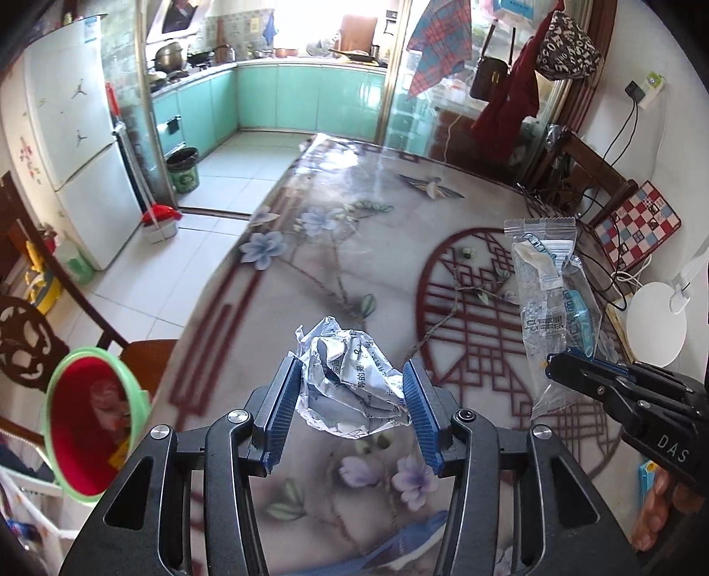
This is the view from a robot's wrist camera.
Where in the image do you see any worktop, and how far from the camera (in inches)?
(465, 266), 13.9 in
Find a green waste bucket and give the pixel.
(184, 171)
